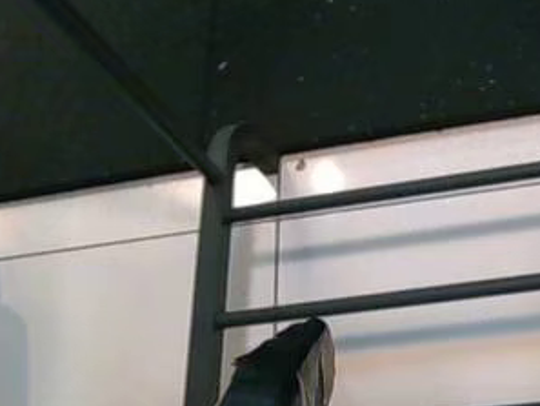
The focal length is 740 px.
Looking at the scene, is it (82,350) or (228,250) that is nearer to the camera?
(228,250)

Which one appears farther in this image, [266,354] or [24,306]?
[24,306]

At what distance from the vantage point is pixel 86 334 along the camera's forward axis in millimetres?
810

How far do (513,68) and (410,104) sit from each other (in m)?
0.113

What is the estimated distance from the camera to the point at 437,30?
31.27 inches

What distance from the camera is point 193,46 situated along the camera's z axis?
91.4 centimetres

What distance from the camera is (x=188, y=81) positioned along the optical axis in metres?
0.896

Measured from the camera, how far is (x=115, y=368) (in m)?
0.775

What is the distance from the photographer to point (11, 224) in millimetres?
919

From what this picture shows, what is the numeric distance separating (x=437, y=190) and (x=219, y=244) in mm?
194

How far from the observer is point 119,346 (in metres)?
0.786

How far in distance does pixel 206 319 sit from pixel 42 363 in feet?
0.918

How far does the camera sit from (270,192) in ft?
2.612

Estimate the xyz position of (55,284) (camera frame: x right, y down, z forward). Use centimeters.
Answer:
(-23.3, 9.3, 85.6)

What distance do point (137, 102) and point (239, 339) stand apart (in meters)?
0.264

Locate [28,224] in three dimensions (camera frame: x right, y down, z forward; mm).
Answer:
(-275, 28, 909)

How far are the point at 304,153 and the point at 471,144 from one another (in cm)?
18.1

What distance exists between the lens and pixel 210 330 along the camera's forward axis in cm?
61.7

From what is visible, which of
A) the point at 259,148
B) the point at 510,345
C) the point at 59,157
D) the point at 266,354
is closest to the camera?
the point at 266,354

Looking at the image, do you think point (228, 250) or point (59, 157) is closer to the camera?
point (228, 250)

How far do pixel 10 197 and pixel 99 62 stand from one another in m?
0.435

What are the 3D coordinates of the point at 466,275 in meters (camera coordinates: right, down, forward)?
(0.184, 0.069, 0.671)

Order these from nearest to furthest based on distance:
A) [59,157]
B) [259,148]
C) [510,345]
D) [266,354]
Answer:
1. [266,354]
2. [510,345]
3. [259,148]
4. [59,157]
